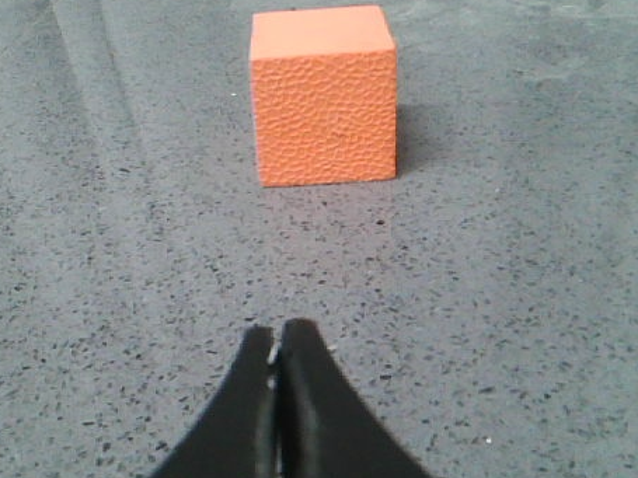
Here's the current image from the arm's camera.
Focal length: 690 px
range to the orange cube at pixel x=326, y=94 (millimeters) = 280
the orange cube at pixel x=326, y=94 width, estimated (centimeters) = 5.9
